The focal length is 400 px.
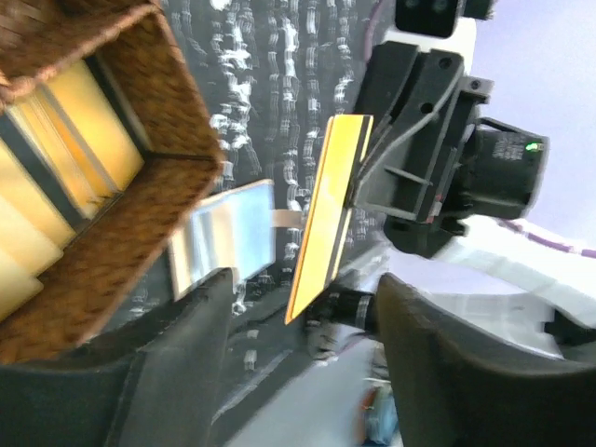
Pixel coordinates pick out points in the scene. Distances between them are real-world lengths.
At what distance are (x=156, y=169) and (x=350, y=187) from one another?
17.4 centimetres

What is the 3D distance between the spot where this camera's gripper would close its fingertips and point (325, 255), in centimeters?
4.0

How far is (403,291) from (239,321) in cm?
37.5

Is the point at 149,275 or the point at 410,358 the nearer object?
the point at 410,358

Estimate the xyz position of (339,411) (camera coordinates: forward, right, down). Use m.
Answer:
(0.794, 0.083, 0.374)

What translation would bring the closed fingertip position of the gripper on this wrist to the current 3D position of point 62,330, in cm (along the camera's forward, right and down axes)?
(6.4, -12.6, 3.7)

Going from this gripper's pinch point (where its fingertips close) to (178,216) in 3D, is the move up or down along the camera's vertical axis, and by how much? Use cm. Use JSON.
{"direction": "up", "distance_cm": 2.4}

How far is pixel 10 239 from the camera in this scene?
223 mm

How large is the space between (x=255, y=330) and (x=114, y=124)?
30.7cm

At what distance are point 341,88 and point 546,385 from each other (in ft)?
2.035

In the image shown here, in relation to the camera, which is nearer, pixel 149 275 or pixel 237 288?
pixel 149 275

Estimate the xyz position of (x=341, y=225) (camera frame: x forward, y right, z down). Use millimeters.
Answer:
(193, 21, 1)

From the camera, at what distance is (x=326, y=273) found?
0.193 meters

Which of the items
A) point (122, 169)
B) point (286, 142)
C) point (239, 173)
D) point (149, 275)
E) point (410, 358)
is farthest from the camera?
point (286, 142)

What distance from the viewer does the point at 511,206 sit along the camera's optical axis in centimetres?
30.2

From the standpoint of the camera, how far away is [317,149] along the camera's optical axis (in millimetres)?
575

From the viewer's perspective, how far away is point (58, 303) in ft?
0.754

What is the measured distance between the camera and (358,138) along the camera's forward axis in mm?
187

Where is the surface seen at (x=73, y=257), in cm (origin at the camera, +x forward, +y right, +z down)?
(25.4, -14.0, 2.1)

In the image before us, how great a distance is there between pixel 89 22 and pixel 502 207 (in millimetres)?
299

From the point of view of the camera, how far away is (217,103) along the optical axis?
38.2 centimetres

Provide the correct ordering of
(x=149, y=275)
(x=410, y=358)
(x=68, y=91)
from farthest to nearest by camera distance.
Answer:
(x=149, y=275) → (x=68, y=91) → (x=410, y=358)

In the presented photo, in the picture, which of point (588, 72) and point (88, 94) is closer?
point (88, 94)

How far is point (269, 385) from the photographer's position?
53.6cm

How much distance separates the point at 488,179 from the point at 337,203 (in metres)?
0.172

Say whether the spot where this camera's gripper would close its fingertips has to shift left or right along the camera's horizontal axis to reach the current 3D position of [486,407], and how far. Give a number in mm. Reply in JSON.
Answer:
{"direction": "right", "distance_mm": 24}

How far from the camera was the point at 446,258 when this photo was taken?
385 millimetres
